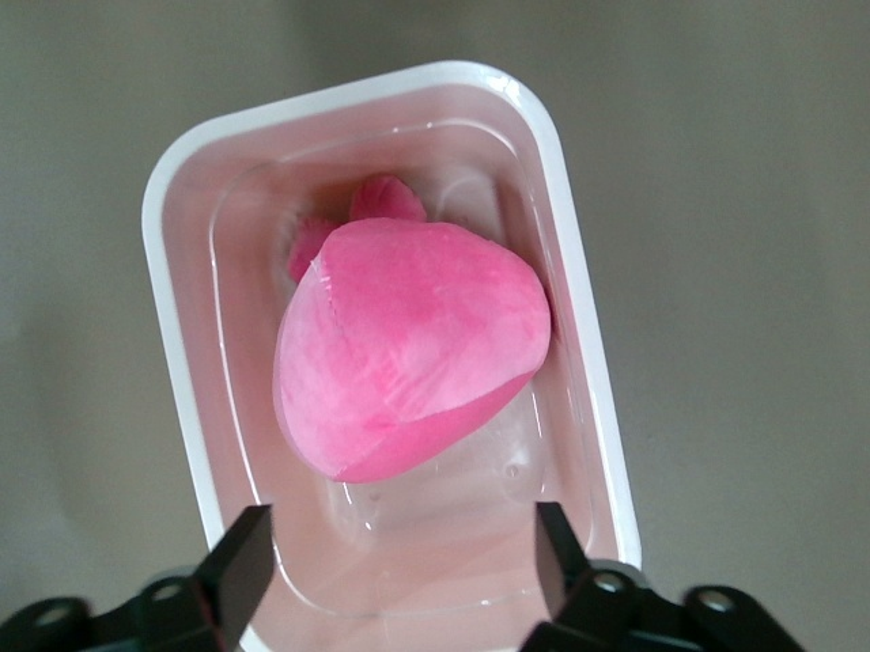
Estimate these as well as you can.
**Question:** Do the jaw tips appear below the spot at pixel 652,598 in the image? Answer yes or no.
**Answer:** No.

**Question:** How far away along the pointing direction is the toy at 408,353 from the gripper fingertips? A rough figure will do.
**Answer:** I'd say 10 centimetres.

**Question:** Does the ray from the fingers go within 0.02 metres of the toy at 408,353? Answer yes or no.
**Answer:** no

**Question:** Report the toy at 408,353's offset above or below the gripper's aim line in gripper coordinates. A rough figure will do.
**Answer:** You'd move 4 centimetres up.

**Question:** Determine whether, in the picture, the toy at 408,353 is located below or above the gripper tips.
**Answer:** The toy at 408,353 appears above the gripper tips in the picture.

